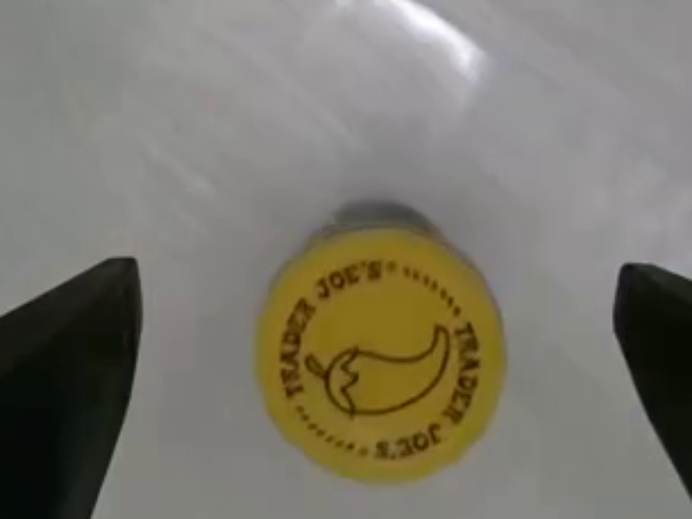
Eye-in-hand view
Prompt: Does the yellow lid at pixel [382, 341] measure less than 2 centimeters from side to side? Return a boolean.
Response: false

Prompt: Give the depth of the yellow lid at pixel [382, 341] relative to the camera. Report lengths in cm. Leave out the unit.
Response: 13.2

